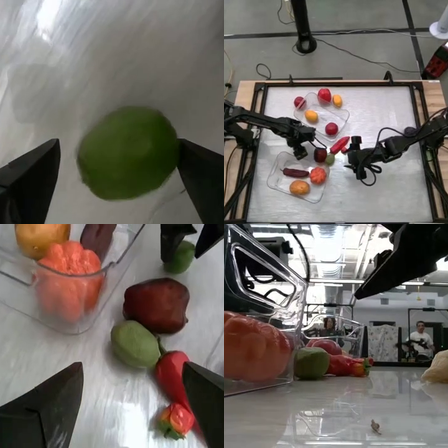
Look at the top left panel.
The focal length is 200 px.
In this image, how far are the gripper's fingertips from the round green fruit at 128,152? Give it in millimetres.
It's 7 mm.
